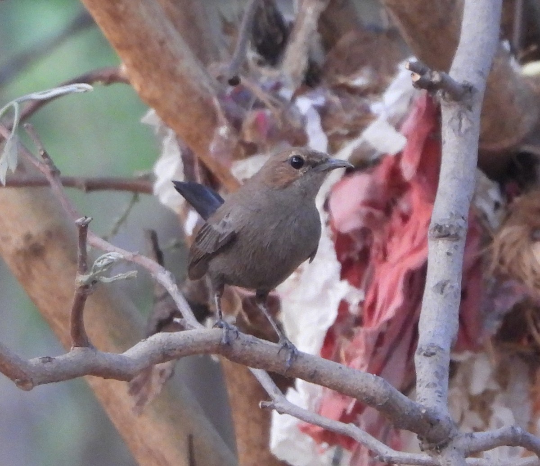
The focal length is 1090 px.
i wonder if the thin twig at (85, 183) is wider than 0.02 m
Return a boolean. False
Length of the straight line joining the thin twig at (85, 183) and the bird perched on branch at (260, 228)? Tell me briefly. About 0.153 m, straight-line.
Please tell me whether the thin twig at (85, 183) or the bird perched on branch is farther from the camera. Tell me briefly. That's the thin twig.
